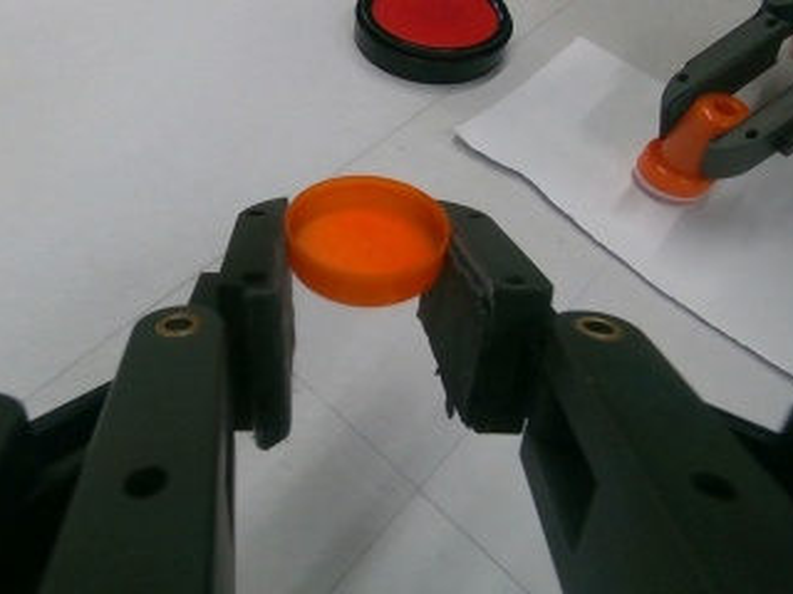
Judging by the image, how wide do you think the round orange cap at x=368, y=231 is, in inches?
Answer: 1.2 inches.
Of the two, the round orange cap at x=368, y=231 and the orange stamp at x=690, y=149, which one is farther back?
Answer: The orange stamp.
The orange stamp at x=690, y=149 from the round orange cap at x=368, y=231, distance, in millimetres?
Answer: 144 millimetres.
